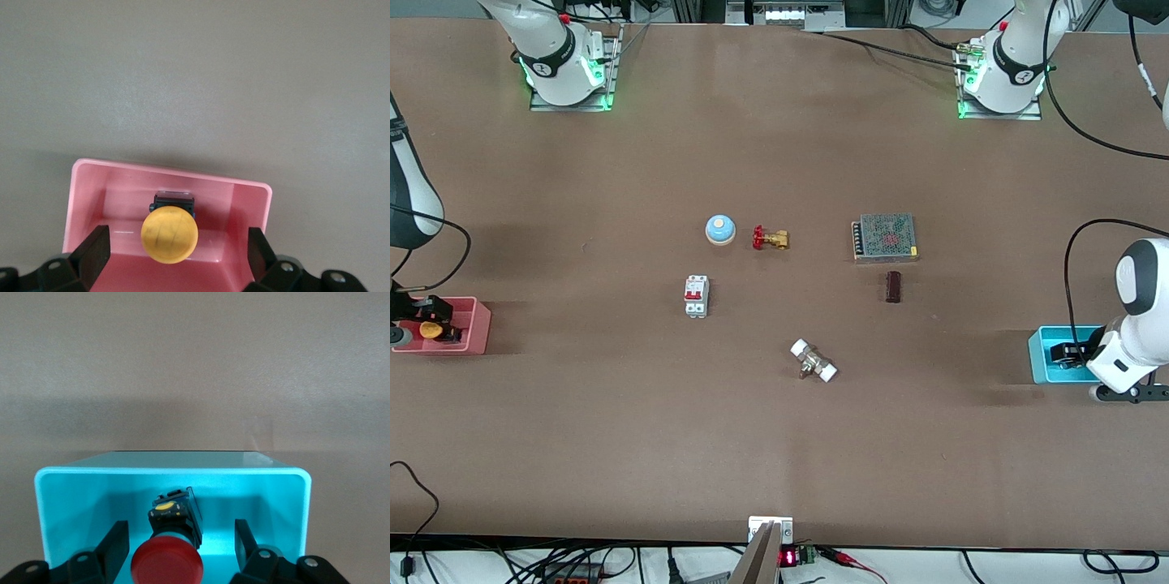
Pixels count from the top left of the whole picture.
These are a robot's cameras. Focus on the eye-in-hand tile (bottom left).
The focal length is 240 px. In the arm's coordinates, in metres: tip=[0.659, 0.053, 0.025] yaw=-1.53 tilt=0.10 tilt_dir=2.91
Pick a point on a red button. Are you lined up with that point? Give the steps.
Red button: pixel (167, 565)
Where the gripper would land: (181, 529)
Offset right in the image ≈ -0.004 m
Offset up in the image ≈ 0.004 m
Image right, in the arm's axes = (cos(yaw), sin(yaw)) = (cos(-1.53), sin(-1.53)) = (0.041, -0.999)
Image up, in the arm's axes = (-sin(yaw), cos(yaw)) = (0.999, 0.041)
Move = offset right × image right + offset up × image up = -0.004 × (0.041, -0.999) + 0.004 × (0.999, 0.041) = (0.004, 0.004) m
New position = tip + move = (0.659, 0.053) + (0.004, 0.004) = (0.663, 0.057) m
Distance to move = √(0.004² + 0.004²) = 0.006 m
Lined up (within 0.02 m)? 0.006 < 0.02, so yes
